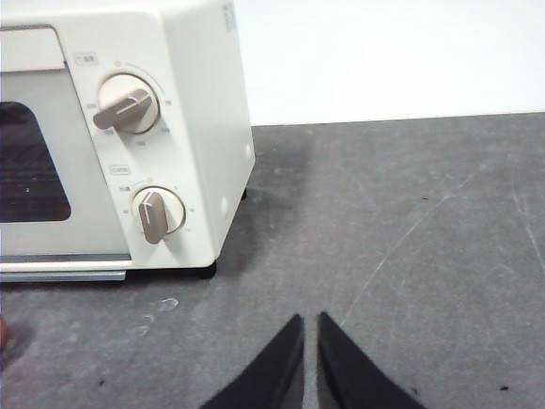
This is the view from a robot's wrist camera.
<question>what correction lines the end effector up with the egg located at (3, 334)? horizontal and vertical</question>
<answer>The move is 20.9 centimetres to the left and 10.3 centimetres down.</answer>
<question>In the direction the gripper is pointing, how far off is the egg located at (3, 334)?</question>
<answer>The egg located at (3, 334): 13.9 centimetres.</answer>
